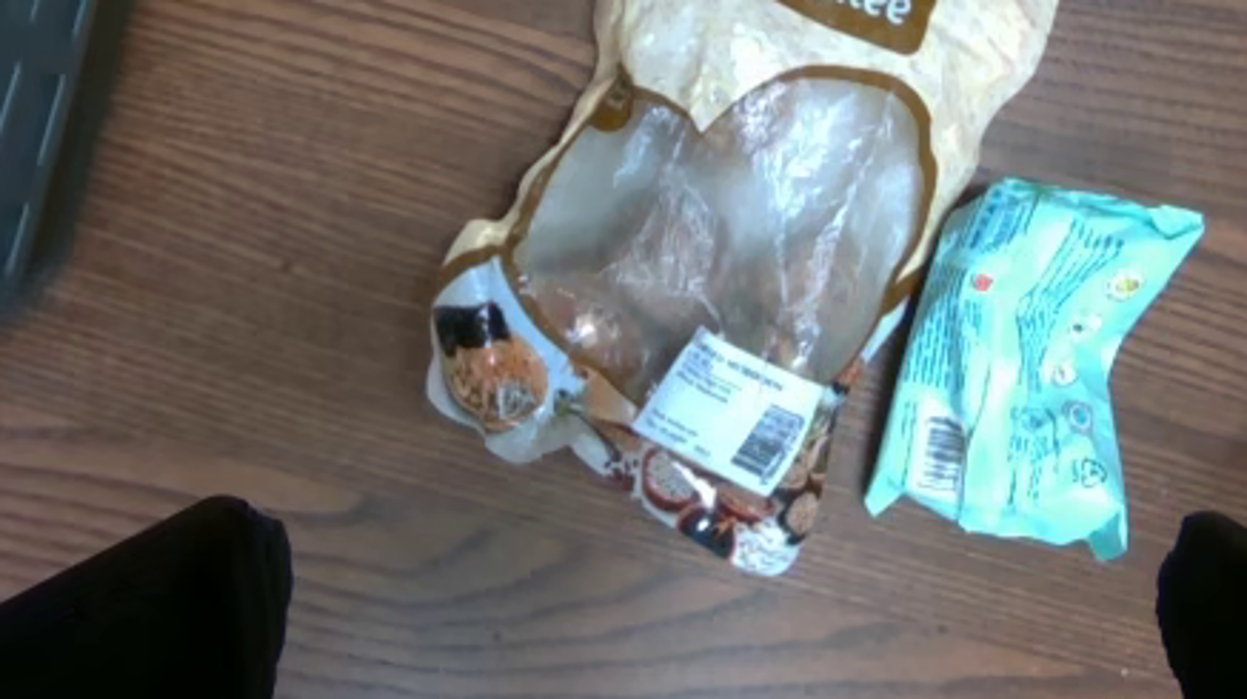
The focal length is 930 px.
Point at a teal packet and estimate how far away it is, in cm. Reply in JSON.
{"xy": [1060, 261], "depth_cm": 28.5}
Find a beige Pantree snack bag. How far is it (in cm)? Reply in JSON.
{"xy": [666, 309], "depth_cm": 27.6}
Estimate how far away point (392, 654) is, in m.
0.300
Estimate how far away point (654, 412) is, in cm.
27.7
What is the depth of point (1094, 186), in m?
0.322
